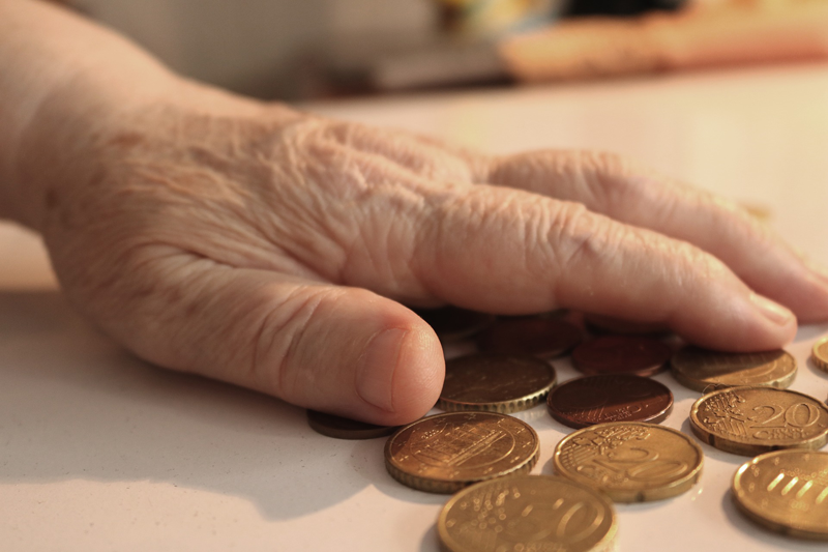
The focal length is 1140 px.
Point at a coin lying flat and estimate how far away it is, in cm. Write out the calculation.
Pixel: (460, 451)
Edges: (385, 459), (537, 441)
Span in pixels = sqrt((537 - 385)**2 + (459 - 441)**2) = 153 px
True span ~ 2.4 cm
Depth = focal length * true span / span in pixels = 1140 * 2.4 / 153 = 17.9 cm
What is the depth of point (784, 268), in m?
0.21
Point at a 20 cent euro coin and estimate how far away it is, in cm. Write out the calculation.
Pixel: (630, 460)
Edges: (554, 455), (701, 466)
Span in pixels = sqrt((701 - 554)**2 + (466 - 455)**2) = 147 px
True span ~ 2.2 cm
Depth = focal length * true span / span in pixels = 1140 * 2.2 / 147 = 17.1 cm
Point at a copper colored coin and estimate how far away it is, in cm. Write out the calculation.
Pixel: (610, 400)
Edges: (546, 403), (672, 398)
Span in pixels = sqrt((672 - 546)**2 + (403 - 398)**2) = 126 px
True span ~ 2.1 cm
Depth = focal length * true span / span in pixels = 1140 * 2.1 / 126 = 19.0 cm
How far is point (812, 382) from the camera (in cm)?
19.6
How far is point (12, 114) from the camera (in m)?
0.25
